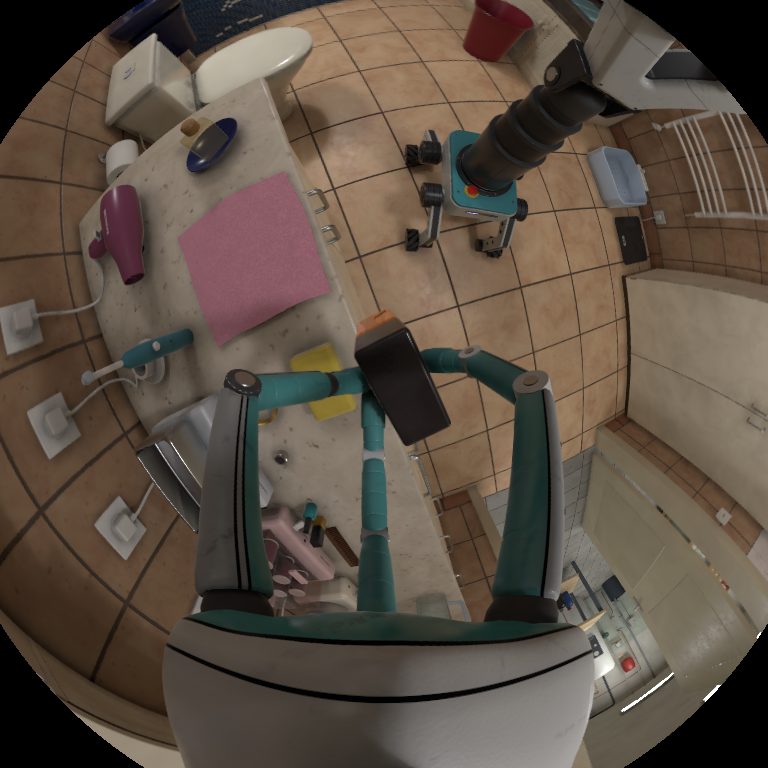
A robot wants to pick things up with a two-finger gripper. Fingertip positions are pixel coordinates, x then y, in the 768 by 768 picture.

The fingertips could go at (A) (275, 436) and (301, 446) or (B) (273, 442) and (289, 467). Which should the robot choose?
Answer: B

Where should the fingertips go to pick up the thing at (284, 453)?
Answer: [[270, 448], [294, 460]]

